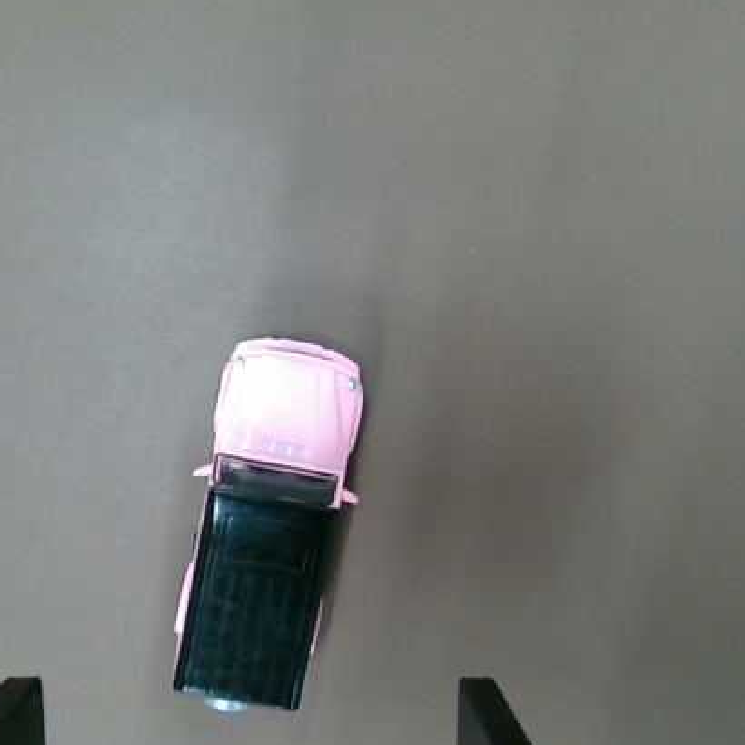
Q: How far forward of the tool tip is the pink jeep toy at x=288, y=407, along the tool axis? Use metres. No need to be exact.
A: 0.09 m.
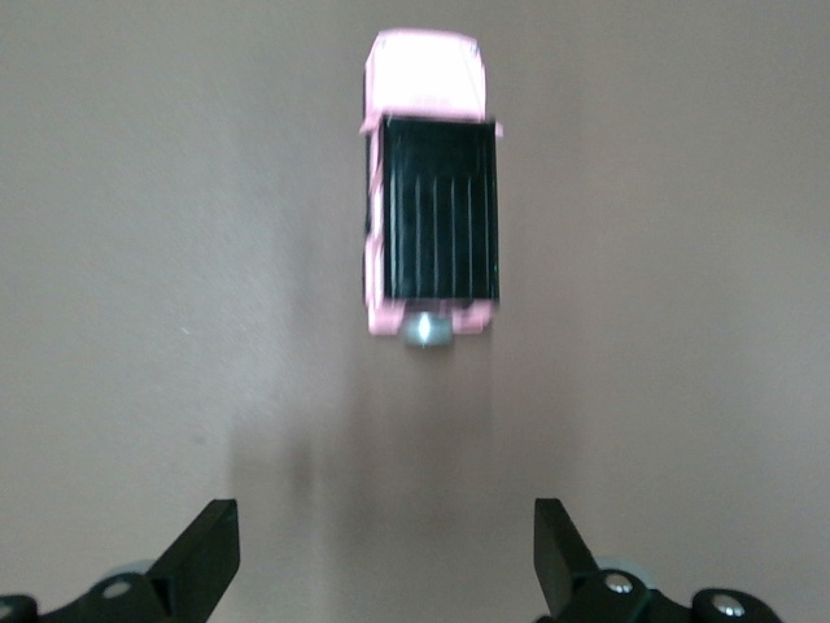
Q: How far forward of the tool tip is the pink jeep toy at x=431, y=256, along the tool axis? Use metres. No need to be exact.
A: 0.02 m.
